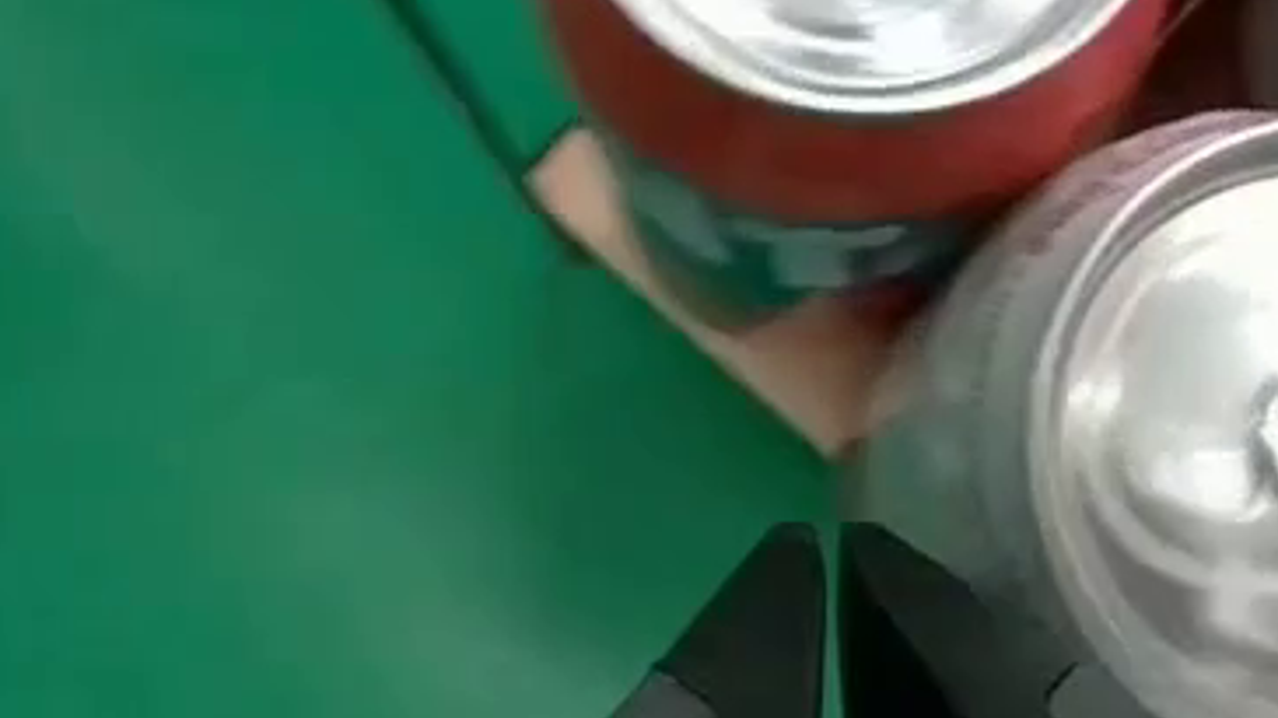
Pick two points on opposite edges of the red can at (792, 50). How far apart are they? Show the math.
Real size ≈ 5.6 cm
Edges: (554, 50), (1157, 50)
Apparent size = 1157 - 554 = 603 px
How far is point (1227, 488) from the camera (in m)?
0.09
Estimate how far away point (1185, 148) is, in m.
0.10
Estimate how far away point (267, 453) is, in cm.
25.8
